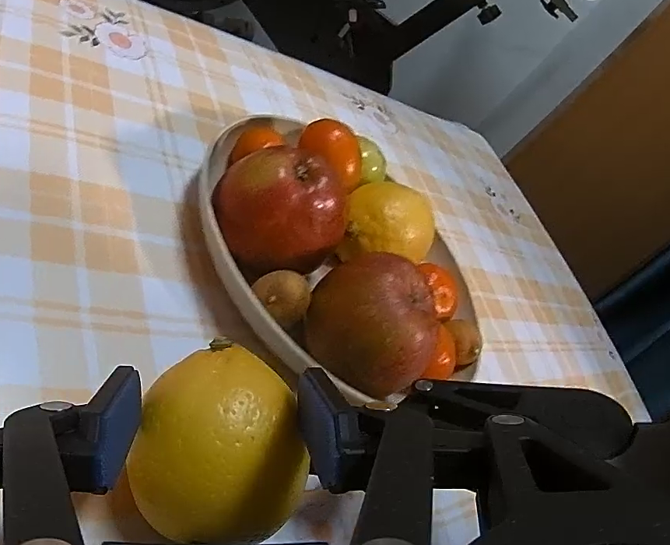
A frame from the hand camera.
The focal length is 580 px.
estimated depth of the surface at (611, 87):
861 mm
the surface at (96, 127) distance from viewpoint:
272 mm
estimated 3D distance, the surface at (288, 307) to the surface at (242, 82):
219 mm
